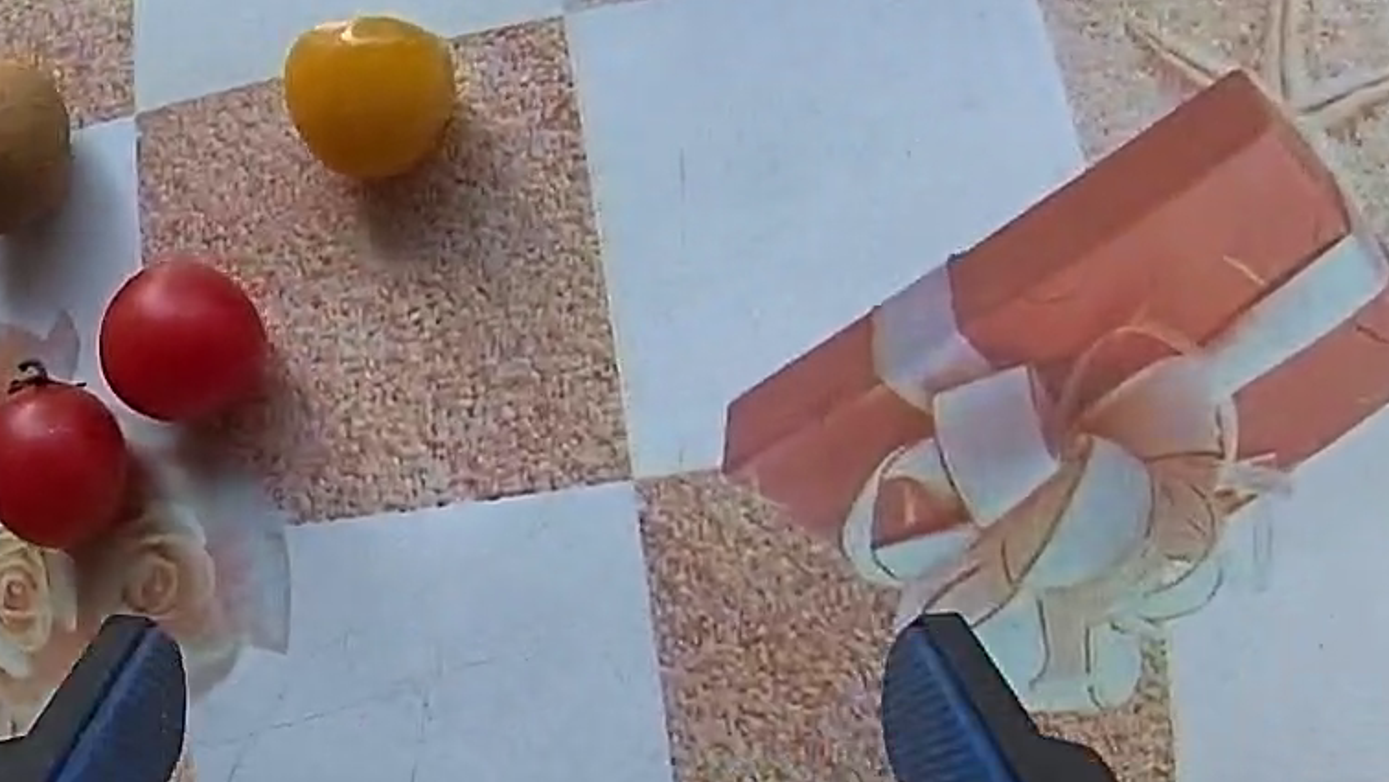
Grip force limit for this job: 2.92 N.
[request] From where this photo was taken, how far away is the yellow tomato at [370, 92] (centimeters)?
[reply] 13.7
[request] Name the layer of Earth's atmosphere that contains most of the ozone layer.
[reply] Most of the ozone layer is in the stratosphere.
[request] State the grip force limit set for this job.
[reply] The grip force limit is 2.92 N.
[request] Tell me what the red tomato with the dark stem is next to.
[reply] It is next to another red tomato.
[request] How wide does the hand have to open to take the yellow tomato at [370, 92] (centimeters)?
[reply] 2.2
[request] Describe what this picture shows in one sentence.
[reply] Two red tomatoes, a yellow tomato-like fruit and part of a brownish round object lie on a checkered surface printed with roses and a ribboned gift box, with two blue and black gripper fingers at the bottom edge.
